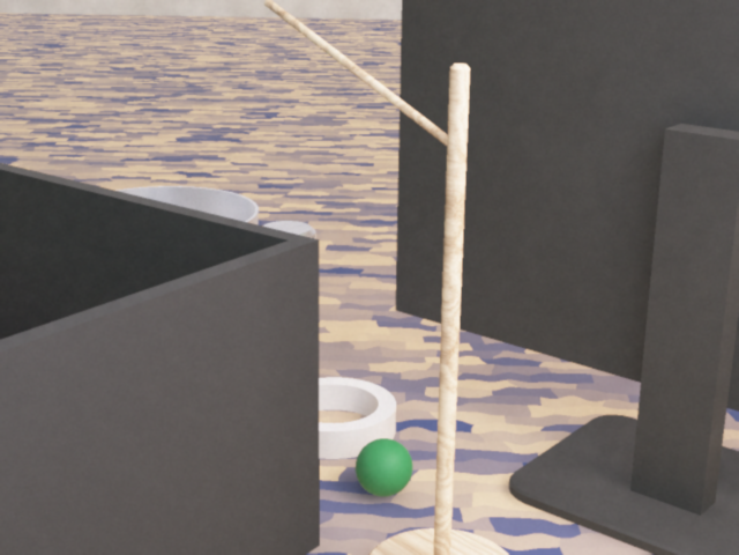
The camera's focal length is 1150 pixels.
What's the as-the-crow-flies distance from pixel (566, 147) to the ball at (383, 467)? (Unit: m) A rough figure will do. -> 0.27
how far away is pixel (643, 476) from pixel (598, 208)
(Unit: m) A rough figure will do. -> 0.20
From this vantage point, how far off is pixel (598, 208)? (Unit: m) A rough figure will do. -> 0.84
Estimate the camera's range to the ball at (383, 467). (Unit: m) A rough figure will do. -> 0.83
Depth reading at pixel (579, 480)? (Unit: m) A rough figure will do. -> 0.86
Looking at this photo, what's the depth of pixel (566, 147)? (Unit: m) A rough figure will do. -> 0.84
